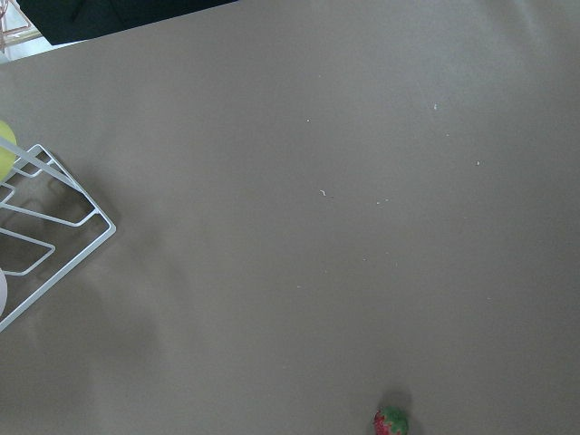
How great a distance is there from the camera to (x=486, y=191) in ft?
1.504

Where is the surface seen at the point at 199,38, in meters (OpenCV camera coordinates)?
(-0.108, -0.217, 0.503)

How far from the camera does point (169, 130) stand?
476 millimetres

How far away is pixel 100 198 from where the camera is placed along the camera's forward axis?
18.05 inches

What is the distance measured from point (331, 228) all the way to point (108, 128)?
0.905 feet

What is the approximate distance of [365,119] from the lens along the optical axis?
47.8 cm

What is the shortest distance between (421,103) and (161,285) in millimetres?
350

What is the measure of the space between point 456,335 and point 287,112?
298 mm

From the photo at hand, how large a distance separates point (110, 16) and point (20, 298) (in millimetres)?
365

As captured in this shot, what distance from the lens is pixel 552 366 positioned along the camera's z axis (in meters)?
0.417

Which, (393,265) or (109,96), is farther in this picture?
(109,96)

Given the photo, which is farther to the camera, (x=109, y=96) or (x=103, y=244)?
(x=109, y=96)

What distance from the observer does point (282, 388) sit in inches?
16.27

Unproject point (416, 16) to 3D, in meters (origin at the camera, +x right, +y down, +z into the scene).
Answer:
(0.152, -0.246, 0.508)

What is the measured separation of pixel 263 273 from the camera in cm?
43.9

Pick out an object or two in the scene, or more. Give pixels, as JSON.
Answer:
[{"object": "strawberry", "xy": [391, 422]}, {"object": "wire rack", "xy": [55, 227]}]

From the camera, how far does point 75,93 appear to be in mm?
487
